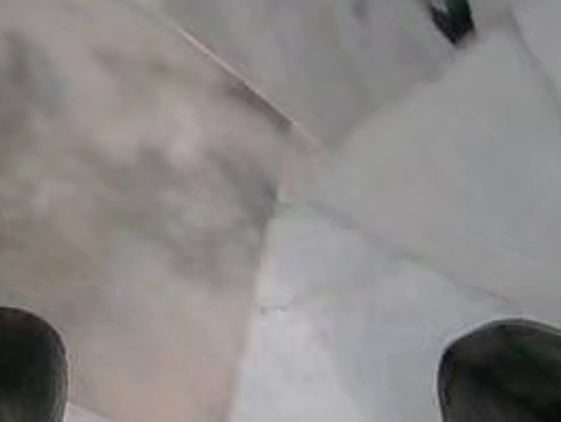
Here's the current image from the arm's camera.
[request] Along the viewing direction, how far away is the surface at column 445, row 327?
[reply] 27.5 inches
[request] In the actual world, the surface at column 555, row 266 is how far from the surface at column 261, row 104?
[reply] 10.8 inches
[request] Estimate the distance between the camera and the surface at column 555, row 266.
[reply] 28.1 inches
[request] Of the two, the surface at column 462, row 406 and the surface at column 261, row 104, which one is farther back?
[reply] The surface at column 261, row 104
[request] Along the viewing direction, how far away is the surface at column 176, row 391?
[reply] 26.9 inches
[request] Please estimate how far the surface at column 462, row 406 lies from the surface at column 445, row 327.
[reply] 24.2 inches
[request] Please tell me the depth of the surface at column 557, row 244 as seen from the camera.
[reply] 28.3 inches
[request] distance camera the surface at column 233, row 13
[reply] 30.4 inches
